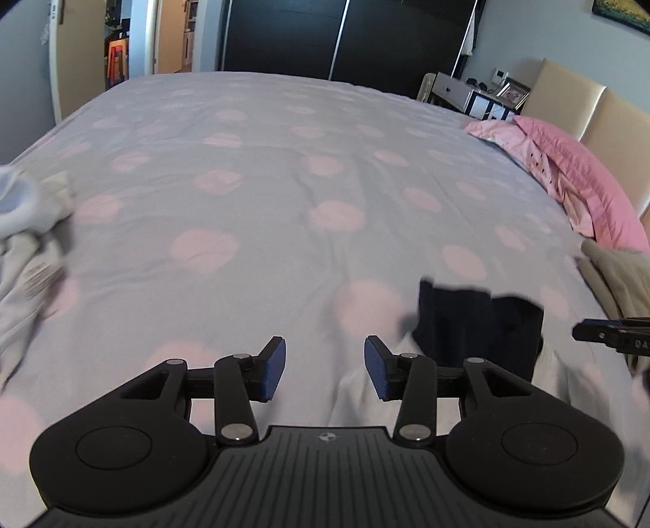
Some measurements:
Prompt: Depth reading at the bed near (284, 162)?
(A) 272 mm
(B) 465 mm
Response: B

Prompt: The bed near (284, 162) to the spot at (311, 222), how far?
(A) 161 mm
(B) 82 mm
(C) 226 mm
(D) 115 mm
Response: A

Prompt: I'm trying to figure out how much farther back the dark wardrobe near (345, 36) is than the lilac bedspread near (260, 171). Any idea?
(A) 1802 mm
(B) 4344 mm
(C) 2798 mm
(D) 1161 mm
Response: D

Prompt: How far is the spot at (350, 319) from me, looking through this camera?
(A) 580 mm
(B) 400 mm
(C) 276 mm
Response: C

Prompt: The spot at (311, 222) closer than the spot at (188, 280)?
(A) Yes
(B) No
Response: B

